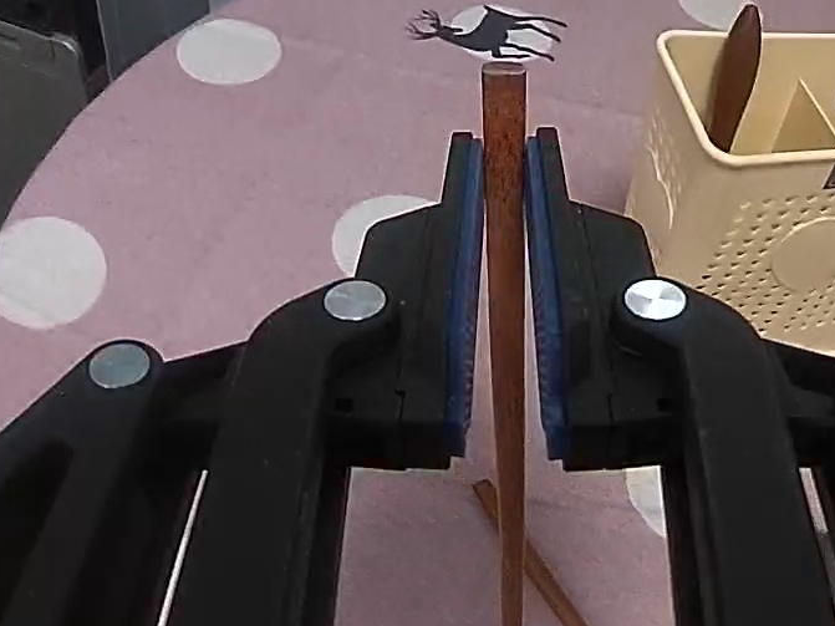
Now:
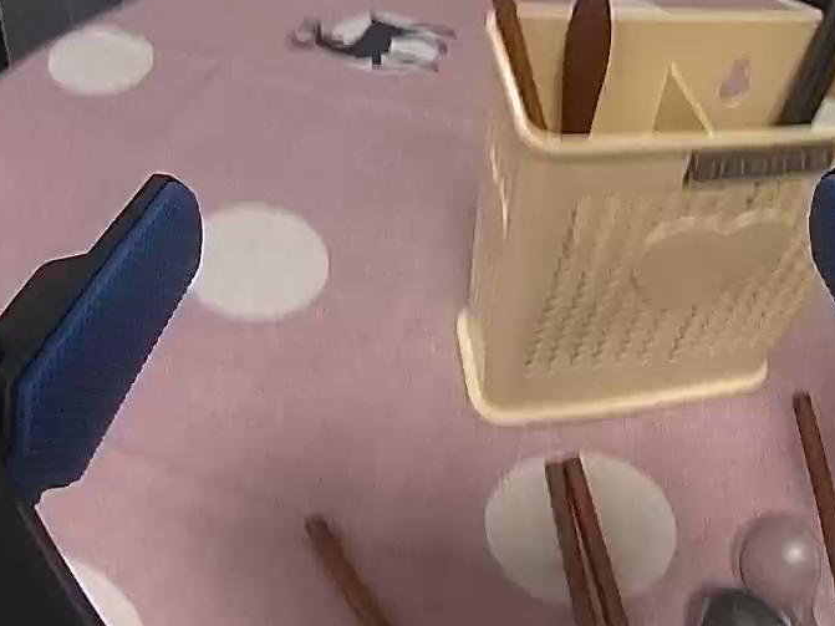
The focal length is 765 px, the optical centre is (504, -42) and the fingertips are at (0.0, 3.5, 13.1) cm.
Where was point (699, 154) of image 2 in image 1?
out of view
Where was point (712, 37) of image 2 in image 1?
[834, 54]
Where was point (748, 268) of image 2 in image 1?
out of view
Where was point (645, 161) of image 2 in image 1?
[798, 170]
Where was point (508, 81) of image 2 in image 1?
[686, 103]
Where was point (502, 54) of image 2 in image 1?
[676, 77]
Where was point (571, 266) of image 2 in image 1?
[725, 255]
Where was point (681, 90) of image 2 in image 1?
[811, 101]
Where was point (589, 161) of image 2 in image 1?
[756, 170]
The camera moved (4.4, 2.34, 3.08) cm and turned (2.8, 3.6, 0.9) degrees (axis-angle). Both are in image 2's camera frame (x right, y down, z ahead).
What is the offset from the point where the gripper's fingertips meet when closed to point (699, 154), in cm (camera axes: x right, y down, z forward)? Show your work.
In image 1: out of view, so can't triangulate
Depth by eye ≈ 20.2 cm
Right of the camera ≈ 5.4 cm
Down from the camera ≈ 5.4 cm
Offset = (right, down, depth) - fingertips = (5.4, 5.4, 20.2) - (0.0, 3.5, 13.1) = (5.4, 1.9, 7.1) cm
Would closing now pinch that exact spot? no
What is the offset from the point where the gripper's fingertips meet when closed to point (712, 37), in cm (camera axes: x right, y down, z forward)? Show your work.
In image 1: (834, 54)
Lens distortion: too large to triangulate
Depth by eye ≈ 27.0 cm
Right of the camera ≈ 7.6 cm
Down from the camera ≈ 2.9 cm
Offset = (right, down, depth) - fingertips = (7.6, 2.9, 27.0) - (0.0, 3.5, 13.1) = (7.6, -0.6, 13.9) cm
Would closing now pinch that exact spot? no
